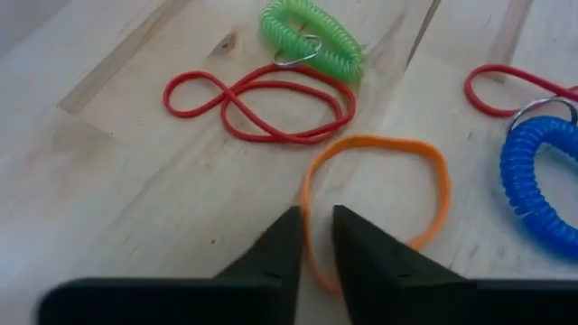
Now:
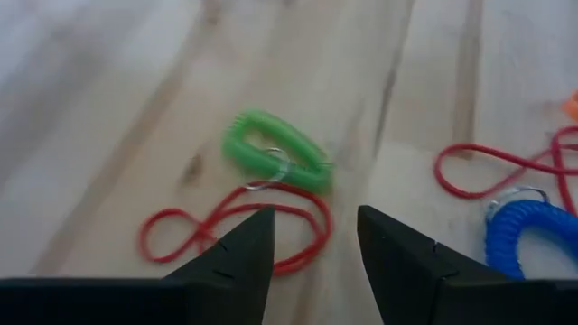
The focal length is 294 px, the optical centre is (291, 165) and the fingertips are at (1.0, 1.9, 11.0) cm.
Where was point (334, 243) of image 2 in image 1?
[354, 126]
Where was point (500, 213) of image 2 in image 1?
[520, 127]
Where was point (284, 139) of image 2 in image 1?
[321, 28]
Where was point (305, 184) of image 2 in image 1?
[335, 73]
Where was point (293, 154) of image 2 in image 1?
[328, 43]
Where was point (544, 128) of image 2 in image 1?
out of view
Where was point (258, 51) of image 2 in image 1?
out of view
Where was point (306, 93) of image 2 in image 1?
out of view
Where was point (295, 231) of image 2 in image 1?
[318, 111]
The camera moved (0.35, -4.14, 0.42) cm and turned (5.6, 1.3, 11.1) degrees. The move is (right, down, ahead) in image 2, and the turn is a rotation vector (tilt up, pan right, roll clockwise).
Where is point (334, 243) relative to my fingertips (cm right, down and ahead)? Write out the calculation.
In image 1: (354, 126)
Lens distortion: small
Corrected for the turn = (354, 126) rotated by (-5.6, -1.3, -11.1) degrees = (341, 144)
Parallax in y = 144 - 243 = -99 px
Pixels from centre = 144 - 165 = -21 px
Depth = (focal length * move down - pixels from centre * move ahead) / parallax = (294 * (-4.14) - (-21) * 0.42) / (-99) = (-1217.16 - (-8.82)) / (-99) = -1208.34 / (-99) = 12.2 cm
Right of the camera = (x - centre x) * depth / focal length = (334 - 291) * 12.2 / 294 = 1.8 cm
Down from the camera = (y - centre y) * depth / focal length = (243 - 165) * 12.2 / 294 = 3.2 cm
Offset = (right, down, depth) - fingertips = (1.8, 3.2, 12.2) - (1.0, 1.9, 11.0) = (0.8, 1.3, 1.2) cm
Between the fingers? maybe
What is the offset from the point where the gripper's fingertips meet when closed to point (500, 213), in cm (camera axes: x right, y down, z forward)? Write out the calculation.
In image 1: (520, 127)
Lens distortion: small
Corrected for the turn = (520, 127) rotated by (-5.6, -1.3, -11.1) degrees = (498, 115)
Parallax in y = 115 - 213 = -98 px
Pixels from centre = 115 - 165 = -50 px
Depth = (focal length * move down - pixels from centre * move ahead) / parallax = (294 * (-4.14) - (-50) * 0.42) / (-98) = (-1217.16 - (-21)) / (-98) = -1196.16 / (-98) = 12.2 cm
Right of the camera = (x - centre x) * depth / focal length = (500 - 291) * 12.2 / 294 = 8.7 cm
Down from the camera = (y - centre y) * depth / focal length = (213 - 165) * 12.2 / 294 = 2.0 cm
Offset = (right, down, depth) - fingertips = (8.7, 2.0, 12.2) - (1.0, 1.9, 11.0) = (7.7, 0.1, 1.2) cm
Between the fingers? no
